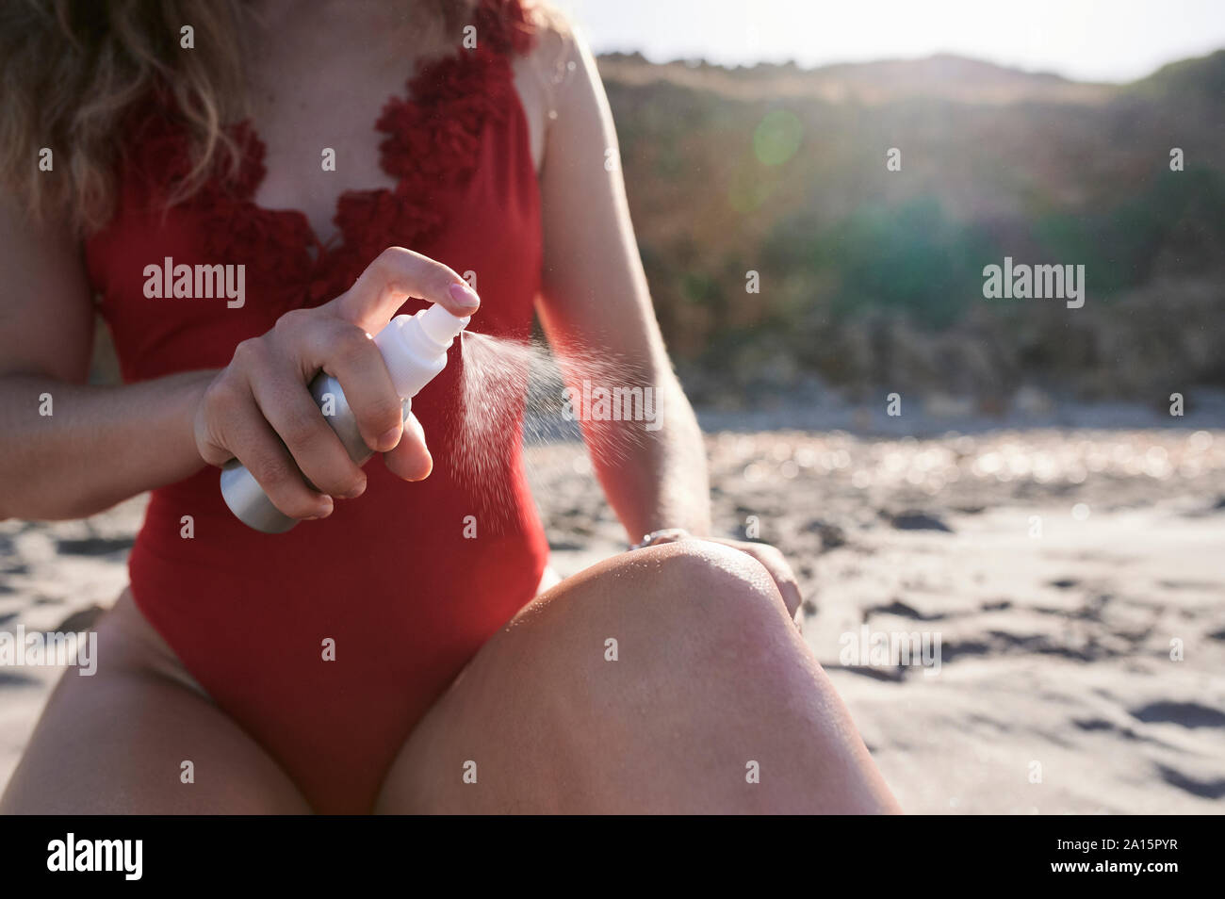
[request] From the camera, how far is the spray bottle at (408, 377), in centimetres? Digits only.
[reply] 64.8
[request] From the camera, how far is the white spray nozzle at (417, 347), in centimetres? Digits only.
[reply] 64.3
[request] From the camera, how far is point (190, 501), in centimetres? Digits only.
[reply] 86.2
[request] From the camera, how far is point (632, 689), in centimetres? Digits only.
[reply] 68.9
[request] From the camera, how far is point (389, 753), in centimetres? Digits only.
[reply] 85.3
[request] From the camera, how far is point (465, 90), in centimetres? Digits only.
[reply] 92.6
